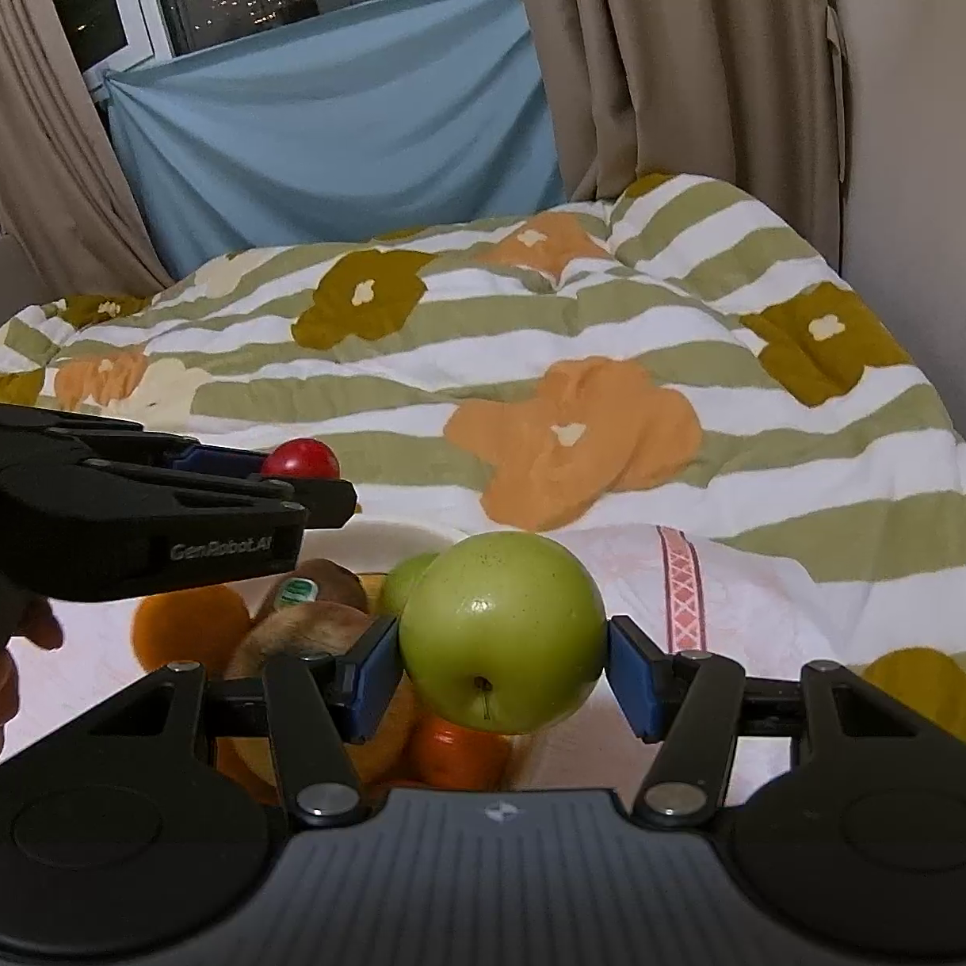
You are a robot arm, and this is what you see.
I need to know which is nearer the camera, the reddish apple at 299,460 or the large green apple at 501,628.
Measured from the camera, the closer of the reddish apple at 299,460 and the large green apple at 501,628 is the large green apple.

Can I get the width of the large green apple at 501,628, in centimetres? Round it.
A gripper closing on the large green apple at 501,628 needs an opening of about 5 centimetres.

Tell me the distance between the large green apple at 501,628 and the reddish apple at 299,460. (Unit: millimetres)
Measured point to point, the large green apple at 501,628 and the reddish apple at 299,460 are 125 millimetres apart.

